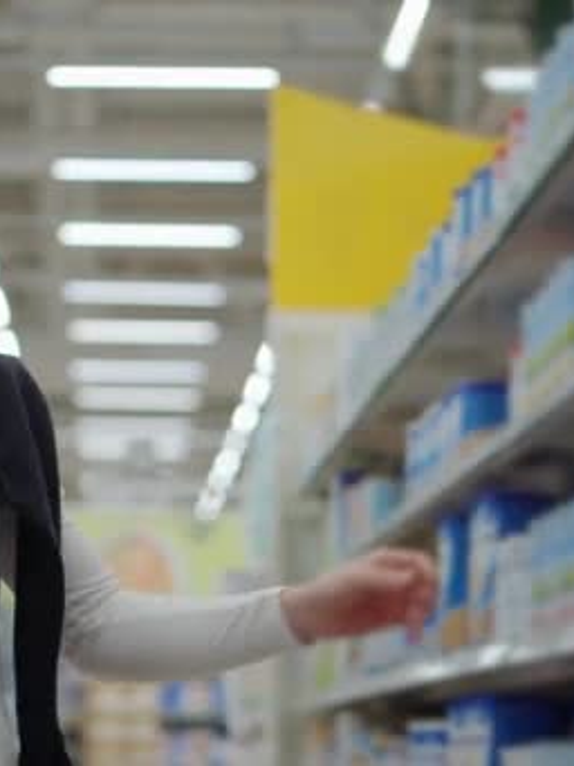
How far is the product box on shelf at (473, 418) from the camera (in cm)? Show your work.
Edge pixels: (471, 382), (471, 449)
True size ≈ 13.9 cm
Apparent size = 449 − 382 = 67 px
Focal length ≈ 2060 px
Distance from the camera = focal length × true size / apparent size = 2060 × 13.9 / 67 = 427.4 cm
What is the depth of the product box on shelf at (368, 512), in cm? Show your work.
Edge pixels: (347, 471), (347, 555)
True size ≈ 23.6 cm
Apparent size = 555 − 471 = 84 px
Distance from the camera = focal length × true size / apparent size = 2060 × 23.6 / 84 = 578.8 cm
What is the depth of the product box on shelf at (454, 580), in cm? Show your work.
Edge pixels: (452, 514), (453, 649)
True size ≈ 29.4 cm
Apparent size = √((453 − 452)² + (649 − 514)²) = 135 px
Distance from the camera = focal length × true size / apparent size = 2060 × 29.4 / 135 = 448.6 cm
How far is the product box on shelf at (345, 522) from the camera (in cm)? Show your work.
Edge pixels: (347, 470), (334, 561)
True size ≈ 27.5 cm
Apparent size = √((347 − 334)² + (561 − 470)²) = 92 px
Distance from the camera = focal length × true size / apparent size = 2060 × 27.5 / 92 = 615.8 cm
